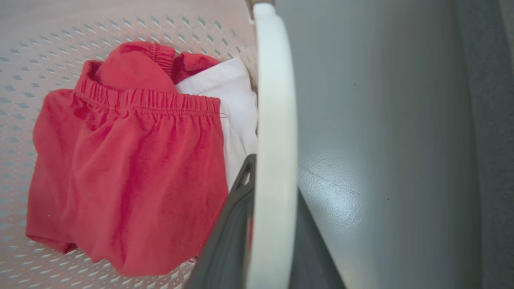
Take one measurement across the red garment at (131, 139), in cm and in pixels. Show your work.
True span ≈ 17.1 cm
Endpoints: (122, 273), (139, 42)
Span in the image = √((139 - 122)² + (273 - 42)²) = 232 px
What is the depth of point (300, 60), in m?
0.21
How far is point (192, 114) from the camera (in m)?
0.14
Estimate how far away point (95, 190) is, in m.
0.14
